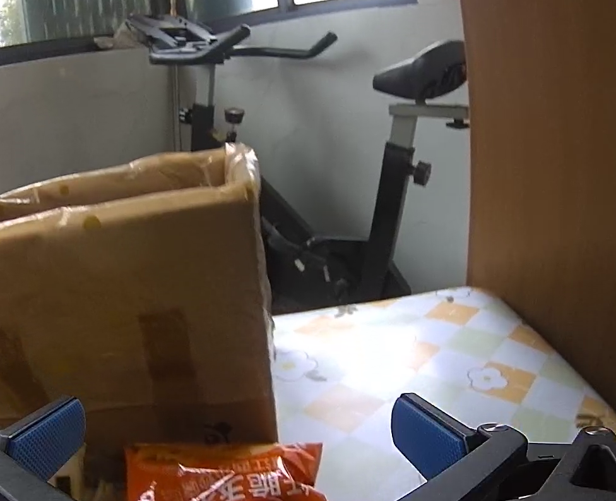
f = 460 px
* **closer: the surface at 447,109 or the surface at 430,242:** The surface at 447,109.
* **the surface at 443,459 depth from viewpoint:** 10.1 cm.
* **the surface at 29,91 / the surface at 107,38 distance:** 40.4 cm.
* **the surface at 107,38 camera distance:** 142.7 cm.
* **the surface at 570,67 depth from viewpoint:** 50.5 cm.
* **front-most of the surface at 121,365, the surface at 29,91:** The surface at 121,365.
